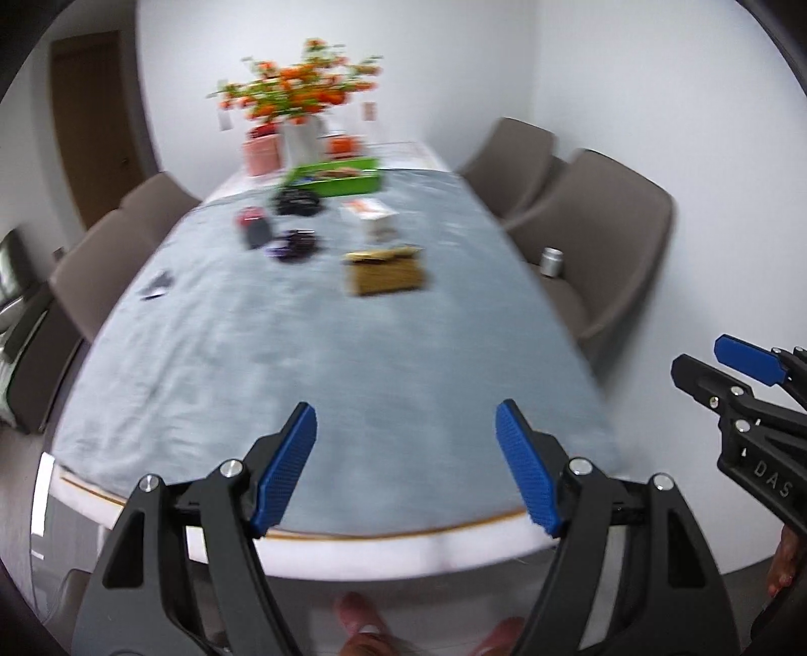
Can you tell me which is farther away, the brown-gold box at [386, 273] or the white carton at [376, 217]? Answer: The white carton is further.
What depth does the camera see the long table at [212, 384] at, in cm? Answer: About 30.7 cm from the camera.
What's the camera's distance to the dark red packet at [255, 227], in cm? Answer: 49.2 cm from the camera.
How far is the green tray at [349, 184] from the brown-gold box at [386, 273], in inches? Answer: Somewhere around 14.4 in.
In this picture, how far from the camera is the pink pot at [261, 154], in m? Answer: 0.856 m.
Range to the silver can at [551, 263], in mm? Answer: It's 870 mm away.
